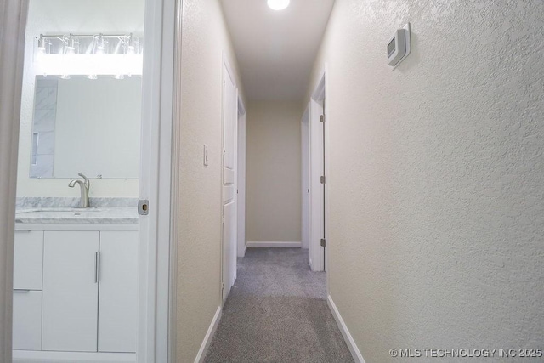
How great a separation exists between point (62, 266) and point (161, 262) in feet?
2.76

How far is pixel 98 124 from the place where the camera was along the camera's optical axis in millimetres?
1862

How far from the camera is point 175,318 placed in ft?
3.18

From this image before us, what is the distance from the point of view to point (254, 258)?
130 inches

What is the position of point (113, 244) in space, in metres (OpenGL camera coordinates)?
(-0.88, -0.35, -1.33)

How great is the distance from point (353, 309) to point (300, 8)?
222 cm

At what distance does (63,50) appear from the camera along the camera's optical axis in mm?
1864

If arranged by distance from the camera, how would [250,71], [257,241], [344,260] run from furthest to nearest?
[257,241], [250,71], [344,260]

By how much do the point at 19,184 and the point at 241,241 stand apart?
92.6 inches

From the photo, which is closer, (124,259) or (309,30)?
(124,259)

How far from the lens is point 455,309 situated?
25.2 inches

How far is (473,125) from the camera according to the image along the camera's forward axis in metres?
0.58

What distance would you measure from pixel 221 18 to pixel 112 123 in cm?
119

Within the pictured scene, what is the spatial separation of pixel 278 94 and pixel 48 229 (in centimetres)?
318

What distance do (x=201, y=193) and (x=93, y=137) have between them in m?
1.17

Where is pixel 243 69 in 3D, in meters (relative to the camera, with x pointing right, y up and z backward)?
(-0.35, 1.38, -2.95)

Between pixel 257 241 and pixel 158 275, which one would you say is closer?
pixel 158 275

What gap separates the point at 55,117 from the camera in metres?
1.85

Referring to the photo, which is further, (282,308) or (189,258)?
(282,308)

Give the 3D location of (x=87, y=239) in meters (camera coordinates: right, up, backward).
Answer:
(-1.02, -0.32, -1.33)

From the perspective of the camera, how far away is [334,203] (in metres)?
1.86

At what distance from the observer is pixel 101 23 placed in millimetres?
1865

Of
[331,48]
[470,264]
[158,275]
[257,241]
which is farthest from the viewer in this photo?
[257,241]
